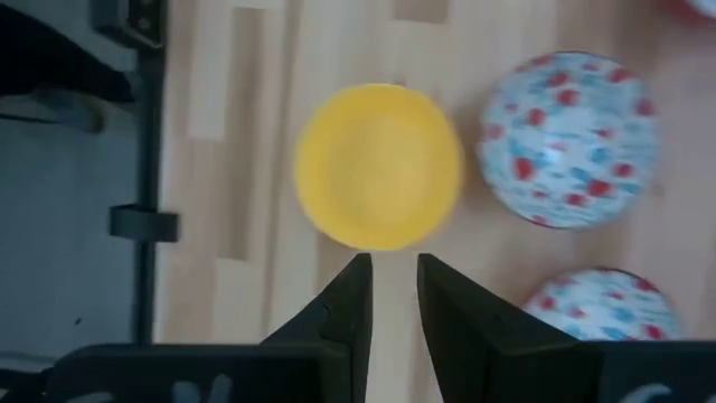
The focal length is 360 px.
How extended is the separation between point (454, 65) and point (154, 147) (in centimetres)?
26.2

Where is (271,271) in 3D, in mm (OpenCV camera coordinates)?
(-77, 59, 315)

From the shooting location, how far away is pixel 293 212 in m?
0.31

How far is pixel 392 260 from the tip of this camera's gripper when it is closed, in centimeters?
20.5

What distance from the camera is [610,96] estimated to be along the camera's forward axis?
0.25m

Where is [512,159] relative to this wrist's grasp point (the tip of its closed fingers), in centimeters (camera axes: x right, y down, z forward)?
(8.9, -4.7, 12.4)

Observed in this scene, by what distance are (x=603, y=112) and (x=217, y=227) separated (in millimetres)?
305

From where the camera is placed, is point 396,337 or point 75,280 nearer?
point 396,337

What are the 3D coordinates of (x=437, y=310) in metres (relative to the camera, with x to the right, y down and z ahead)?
(0.018, 0.025, 0.084)

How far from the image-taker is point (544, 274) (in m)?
0.31

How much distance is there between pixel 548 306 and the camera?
24.8 centimetres

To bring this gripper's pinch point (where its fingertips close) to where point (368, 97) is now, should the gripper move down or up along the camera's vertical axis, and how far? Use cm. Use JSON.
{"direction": "up", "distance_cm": 9.7}

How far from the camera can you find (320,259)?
313 millimetres

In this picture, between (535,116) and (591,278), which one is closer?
(535,116)

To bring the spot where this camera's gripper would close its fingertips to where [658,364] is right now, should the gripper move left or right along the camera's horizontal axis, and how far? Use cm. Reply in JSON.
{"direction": "right", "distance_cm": 1.9}

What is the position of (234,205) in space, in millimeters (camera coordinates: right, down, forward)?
(-108, 1, 312)

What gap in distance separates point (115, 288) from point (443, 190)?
1.26 meters

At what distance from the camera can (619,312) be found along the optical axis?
24.5 centimetres

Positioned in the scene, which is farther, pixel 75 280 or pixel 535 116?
pixel 75 280

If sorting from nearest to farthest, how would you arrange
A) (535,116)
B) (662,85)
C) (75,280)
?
(535,116) → (662,85) → (75,280)

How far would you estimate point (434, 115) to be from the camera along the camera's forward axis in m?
0.26

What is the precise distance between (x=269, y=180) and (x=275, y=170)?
0.034 ft

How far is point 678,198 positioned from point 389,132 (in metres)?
0.25

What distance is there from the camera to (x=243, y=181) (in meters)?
0.31

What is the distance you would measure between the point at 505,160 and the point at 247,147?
204mm

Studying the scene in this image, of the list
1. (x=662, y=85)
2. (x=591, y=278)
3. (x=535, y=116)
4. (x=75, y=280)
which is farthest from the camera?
(x=75, y=280)

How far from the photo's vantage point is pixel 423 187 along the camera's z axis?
0.30 metres
